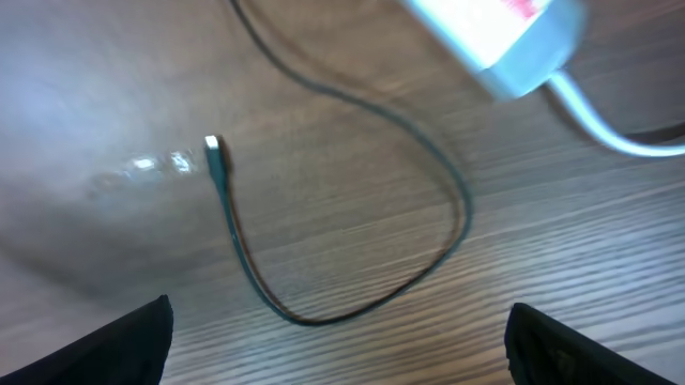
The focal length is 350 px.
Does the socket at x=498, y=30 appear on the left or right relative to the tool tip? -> right
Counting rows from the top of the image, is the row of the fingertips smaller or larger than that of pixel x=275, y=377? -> smaller
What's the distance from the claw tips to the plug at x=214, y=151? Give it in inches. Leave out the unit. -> 7.2
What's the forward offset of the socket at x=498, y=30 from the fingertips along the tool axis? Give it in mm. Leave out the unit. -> 153
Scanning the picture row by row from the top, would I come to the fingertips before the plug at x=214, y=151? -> no
